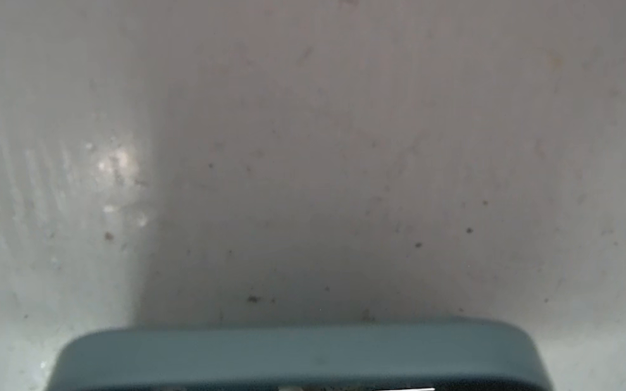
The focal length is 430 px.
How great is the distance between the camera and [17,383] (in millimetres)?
103

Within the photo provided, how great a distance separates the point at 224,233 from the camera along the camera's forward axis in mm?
81

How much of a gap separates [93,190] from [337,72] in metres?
0.048

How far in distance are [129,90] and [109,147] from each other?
11mm

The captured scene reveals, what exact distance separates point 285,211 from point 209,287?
0.97 inches

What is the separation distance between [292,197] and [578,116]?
0.164 ft

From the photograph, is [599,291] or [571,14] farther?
[599,291]

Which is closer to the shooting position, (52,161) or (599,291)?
(52,161)

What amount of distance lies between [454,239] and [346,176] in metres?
0.026

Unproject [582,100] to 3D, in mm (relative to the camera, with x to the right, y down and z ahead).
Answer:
(44, -15, 71)

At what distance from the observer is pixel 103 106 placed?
0.066 m

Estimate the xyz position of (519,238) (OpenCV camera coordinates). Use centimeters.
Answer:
(4.0, 0.7, 8.6)

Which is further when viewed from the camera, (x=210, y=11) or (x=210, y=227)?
(x=210, y=227)

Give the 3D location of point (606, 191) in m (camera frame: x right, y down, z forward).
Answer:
(0.054, -0.001, 0.081)

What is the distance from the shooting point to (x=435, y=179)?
77 millimetres

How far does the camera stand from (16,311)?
9.0cm

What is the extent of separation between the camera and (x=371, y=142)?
72mm

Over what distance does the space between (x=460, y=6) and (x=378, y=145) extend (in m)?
0.024

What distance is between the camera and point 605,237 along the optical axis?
0.286 ft

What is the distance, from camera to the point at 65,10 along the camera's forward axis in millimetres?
57

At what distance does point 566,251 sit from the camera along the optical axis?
0.291 feet
